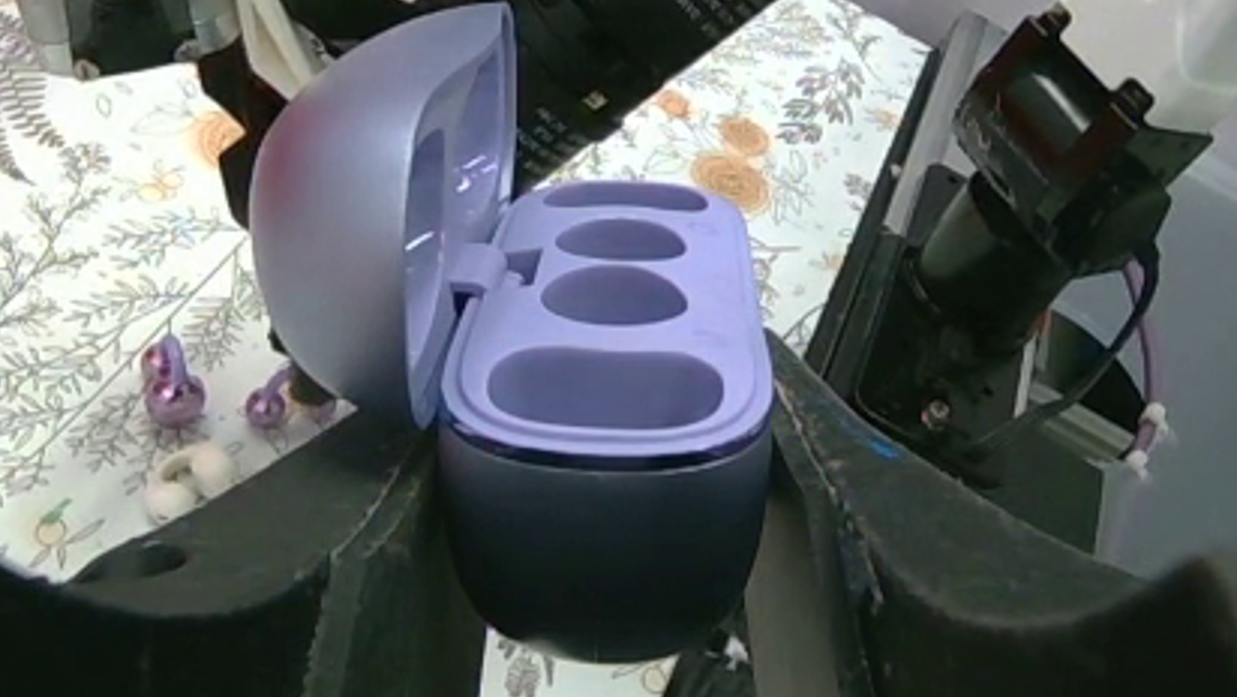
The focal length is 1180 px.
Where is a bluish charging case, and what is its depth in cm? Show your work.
Location: (574, 331)
Edge pixels: (346, 58), (739, 589)
Span in the image = √((739 - 346)² + (589 - 58)²) = 661 px
True span ≈ 5.6 cm
Depth = focal length · true span / span in the image = 1180 · 5.6 / 661 = 10.0 cm
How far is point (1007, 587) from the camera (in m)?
0.07
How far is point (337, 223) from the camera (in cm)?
9.1
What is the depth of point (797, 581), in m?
0.09
